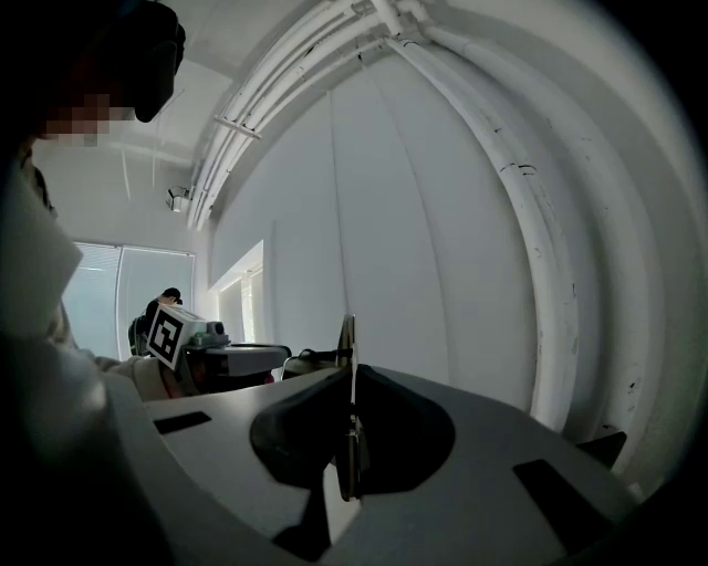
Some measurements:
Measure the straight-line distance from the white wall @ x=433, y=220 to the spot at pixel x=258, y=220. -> Roughly 116.1 cm.
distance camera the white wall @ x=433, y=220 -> Roughly 41.5 cm.
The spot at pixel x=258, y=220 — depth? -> Roughly 106.7 cm.
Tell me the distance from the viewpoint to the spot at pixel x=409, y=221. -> Roughly 45.3 cm.
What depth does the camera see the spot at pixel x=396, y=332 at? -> Roughly 45.8 cm.
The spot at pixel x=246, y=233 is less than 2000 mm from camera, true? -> Yes.
